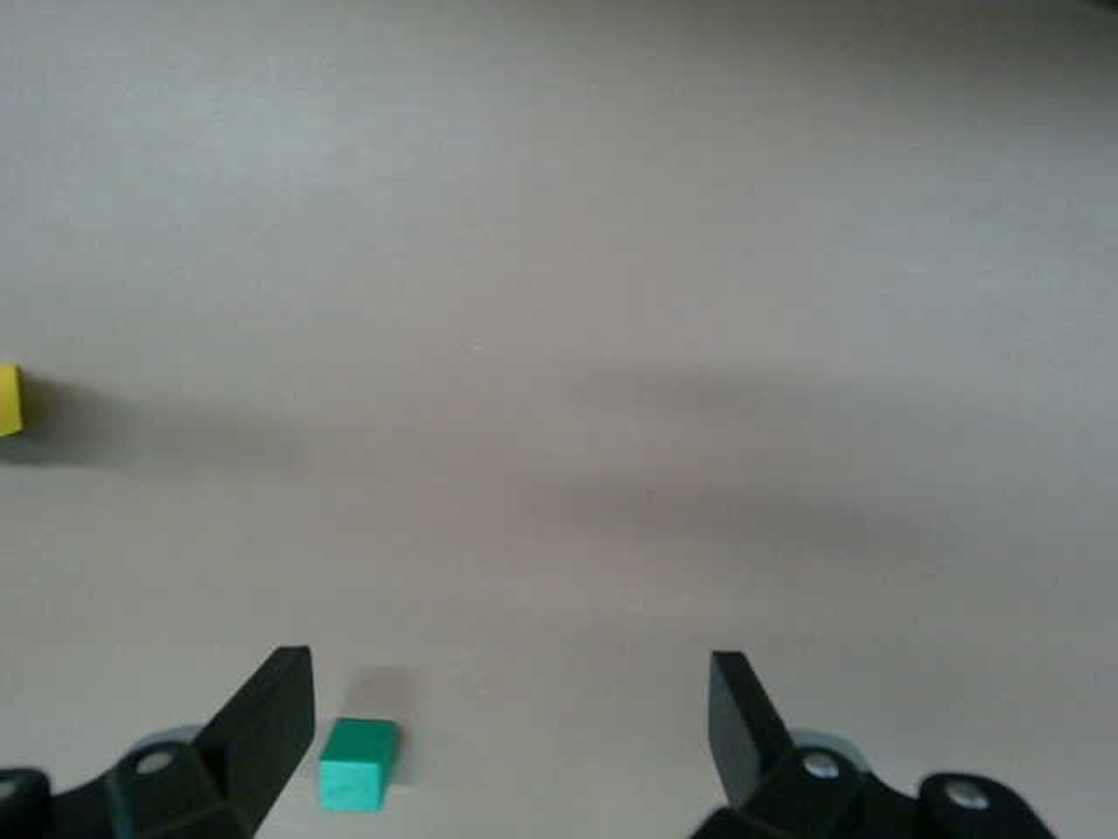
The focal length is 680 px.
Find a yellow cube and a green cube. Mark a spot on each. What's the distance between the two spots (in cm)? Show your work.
Yellow cube: pixel (9, 374), depth ~ 48.3 cm
Green cube: pixel (358, 755), depth ~ 53.2 cm
Gap in the image plane ~ 38.2 cm
Depth gap = 53.2 - 48.3 = 4.9 cm
Distance = sqrt(gap in the image plane**2 + depth gap**2) = sqrt(38.2**2 + 4.9**2) = 38.5 cm
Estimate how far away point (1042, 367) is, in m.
0.508
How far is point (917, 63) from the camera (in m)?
0.452
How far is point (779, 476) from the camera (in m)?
0.524
